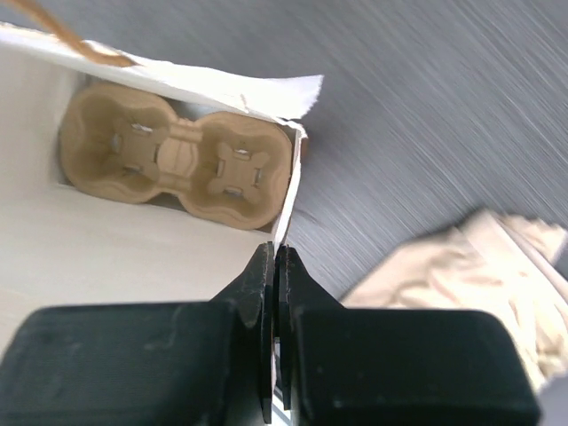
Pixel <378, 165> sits 0.368 metres from the camera.
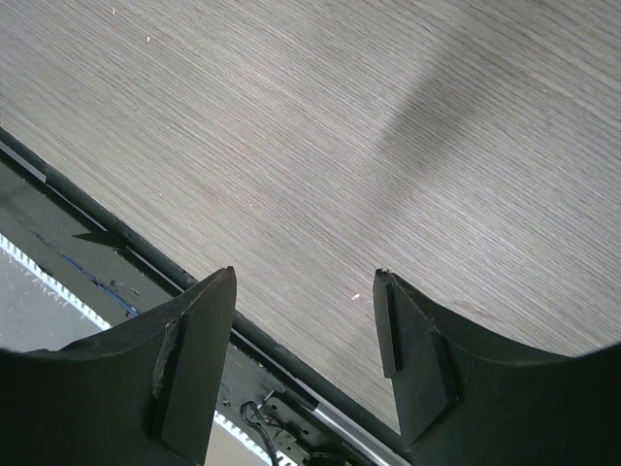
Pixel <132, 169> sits 0.339 metres from the camera.
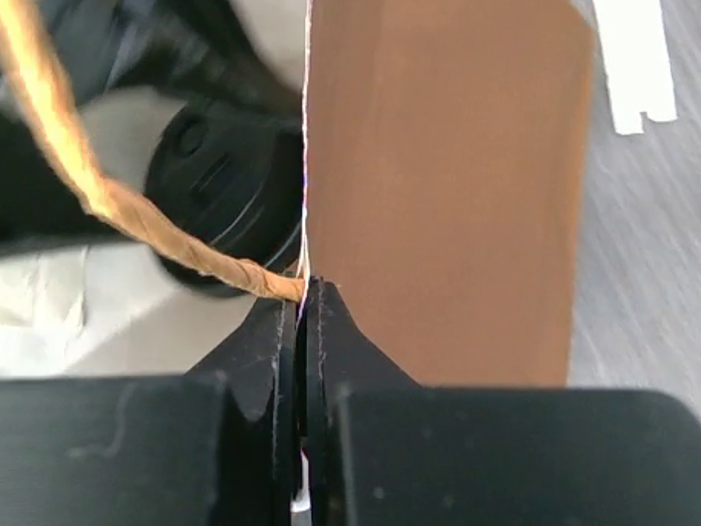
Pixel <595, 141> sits 0.389 metres from the camera.
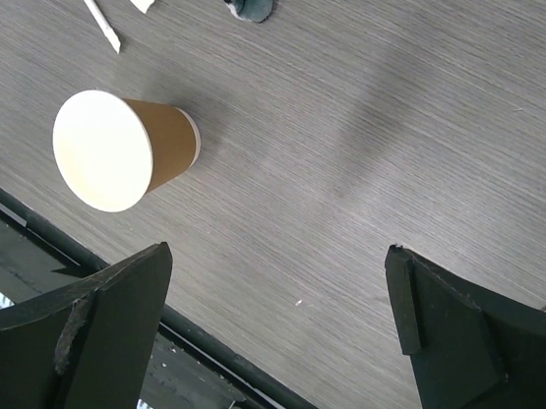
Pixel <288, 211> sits 0.345 metres from the camera.
